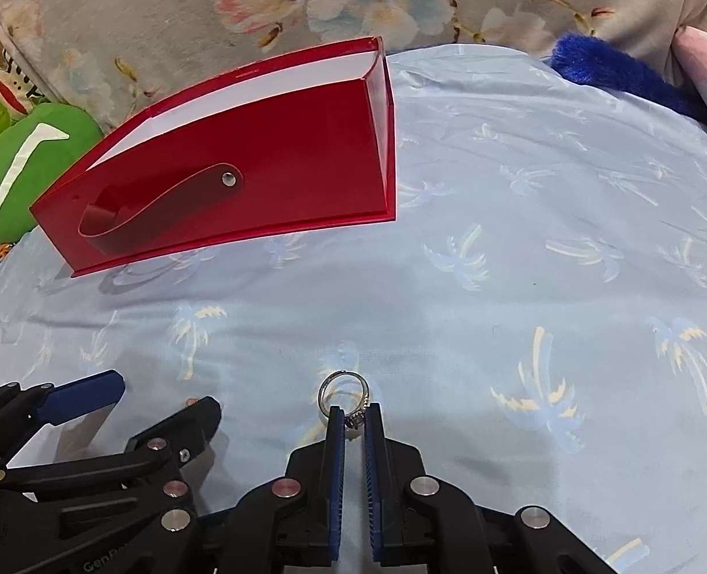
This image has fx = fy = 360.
### Depth reading at pixel <319, 475> (m)?
0.078 m

### If I'm looking through this camera, how far away is pixel <430, 449> (m)?
0.120 m

### Report the depth value at the box at <239, 174>. Answer in m.
0.210 m

### pixel <638, 149> or pixel <263, 273> nearer to camera
pixel <263, 273>

### Which is nearer to us in this shot, pixel <162, 426> or pixel <392, 159>?
pixel <162, 426>

### From where this photo was taken, how far away is pixel <655, 222> (m)?
0.185 m

